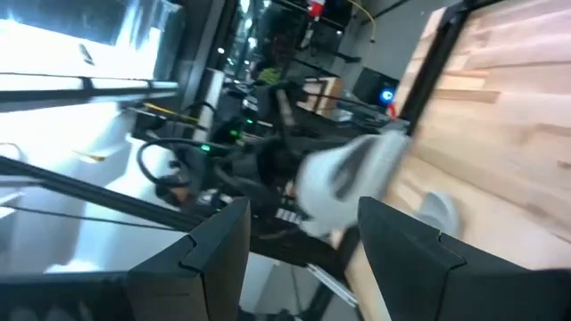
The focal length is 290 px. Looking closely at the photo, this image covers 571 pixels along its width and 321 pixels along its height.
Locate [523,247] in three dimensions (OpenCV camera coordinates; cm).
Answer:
(31.8, 11.9, 38.3)

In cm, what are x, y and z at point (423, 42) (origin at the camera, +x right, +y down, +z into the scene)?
(39.1, -32.6, 81.2)

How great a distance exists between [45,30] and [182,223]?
7.697 ft

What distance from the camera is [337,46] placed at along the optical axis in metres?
4.642

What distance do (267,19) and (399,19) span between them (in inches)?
81.61

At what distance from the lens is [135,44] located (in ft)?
10.945

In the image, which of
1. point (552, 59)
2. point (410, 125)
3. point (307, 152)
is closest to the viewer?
point (307, 152)

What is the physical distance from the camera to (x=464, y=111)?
577mm

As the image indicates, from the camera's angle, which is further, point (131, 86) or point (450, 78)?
point (131, 86)

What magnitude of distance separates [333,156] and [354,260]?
0.550 m

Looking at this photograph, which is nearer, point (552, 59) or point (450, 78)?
point (552, 59)

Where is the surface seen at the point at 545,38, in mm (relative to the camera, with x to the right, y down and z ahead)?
(416, -190, 458)

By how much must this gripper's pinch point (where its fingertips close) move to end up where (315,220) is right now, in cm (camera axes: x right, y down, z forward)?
(2.7, 5.6, 23.7)

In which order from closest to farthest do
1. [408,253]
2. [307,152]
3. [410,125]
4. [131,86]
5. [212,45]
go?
[408,253], [307,152], [410,125], [131,86], [212,45]

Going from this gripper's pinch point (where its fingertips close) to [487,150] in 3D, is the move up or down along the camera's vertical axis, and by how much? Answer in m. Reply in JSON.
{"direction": "up", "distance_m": 0.032}

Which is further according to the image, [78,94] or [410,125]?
[78,94]

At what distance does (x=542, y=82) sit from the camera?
1.439ft

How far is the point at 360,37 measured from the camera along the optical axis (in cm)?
439.1

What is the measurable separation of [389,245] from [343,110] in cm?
171.4

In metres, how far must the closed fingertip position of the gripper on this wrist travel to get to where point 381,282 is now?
0.034

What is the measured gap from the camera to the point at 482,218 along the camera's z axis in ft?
1.496

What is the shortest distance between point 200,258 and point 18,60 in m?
2.730

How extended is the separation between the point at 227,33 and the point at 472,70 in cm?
450.9

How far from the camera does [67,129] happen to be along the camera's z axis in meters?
2.769

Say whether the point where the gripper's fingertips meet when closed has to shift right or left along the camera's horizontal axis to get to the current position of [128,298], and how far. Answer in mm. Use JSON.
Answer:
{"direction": "left", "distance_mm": 30}

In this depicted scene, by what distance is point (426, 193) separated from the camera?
60.4 centimetres

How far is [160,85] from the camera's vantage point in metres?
3.594
